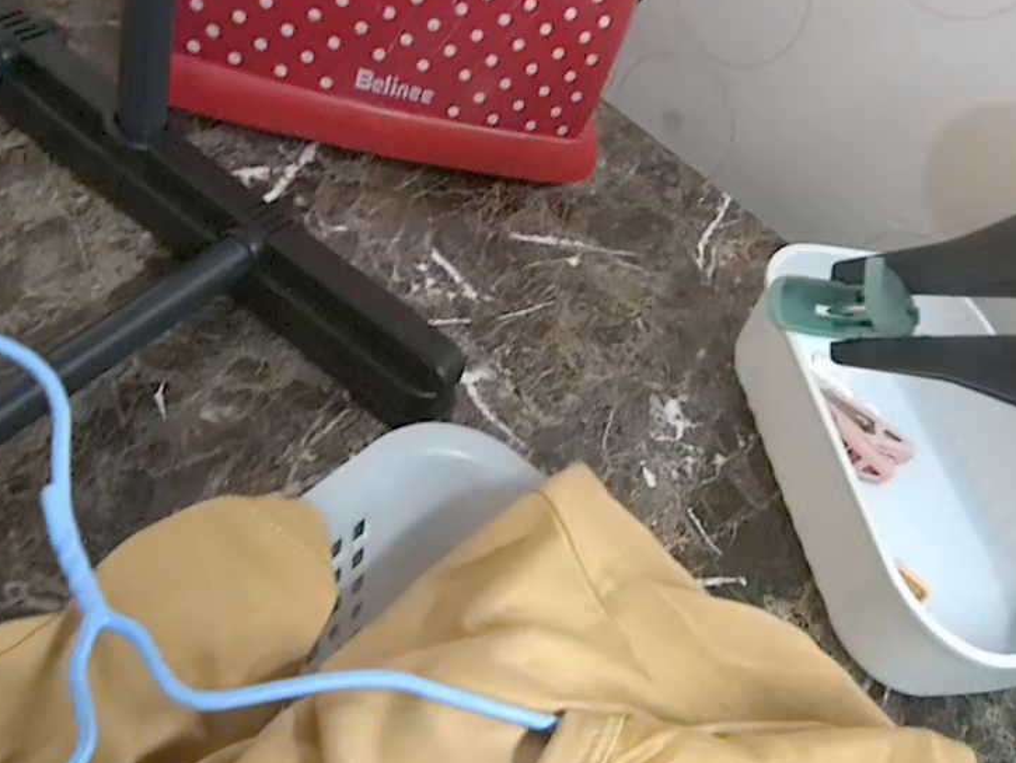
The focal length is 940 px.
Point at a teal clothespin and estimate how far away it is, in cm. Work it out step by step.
Location: (813, 305)
Edge pixels: (768, 300), (911, 296)
Apparent size = √((911 - 768)² + (300 - 296)²) = 143 px
True size ≈ 3.7 cm
Distance from the camera = focal length · true size / apparent size = 940 · 3.7 / 143 = 24.3 cm
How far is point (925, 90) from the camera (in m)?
0.648
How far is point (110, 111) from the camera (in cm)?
45.4
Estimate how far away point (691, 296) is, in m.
0.599
